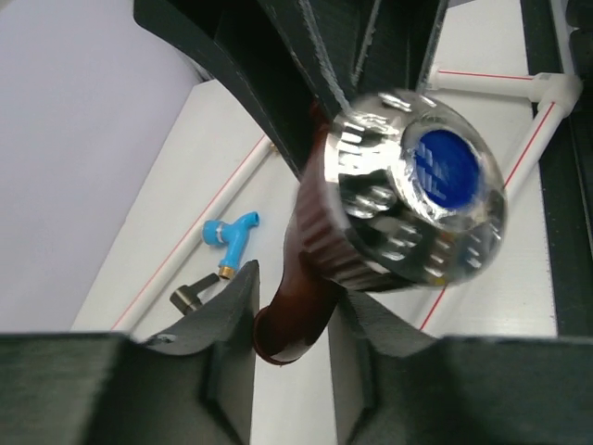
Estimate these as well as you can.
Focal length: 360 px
Does the shiny blue-capped knob at (417, 184) appear deeper in the image than the spot at pixel (84, 86)? (Y/N)

N

How far away does the blue faucet at (232, 234) sit from the point where this was shot? Report lengths in inches. Round it.

21 inches

what's the real distance the blue faucet at (232, 234) to the shiny blue-capped knob at (417, 184)
Report lengths in inches. Round it.

19 inches

Say whether the spot at pixel (321, 85) sits closer to the lens than the spot at pixel (428, 332) does. (Y/N)

N

How far is the spot at pixel (574, 110) from where the picture was taken? Report lengths in inches. Round it.

16 inches

checking depth order, the spot at pixel (567, 241) or the spot at pixel (139, 131) nearer the camera?

the spot at pixel (567, 241)

Give me the direct distance from the spot at pixel (139, 131) to the spot at pixel (560, 295). Report lengths in inches. Round it.

31 inches

How far off is the spot at pixel (560, 295) from whoever took this picture? Report lengths in inches. Round it.

13 inches

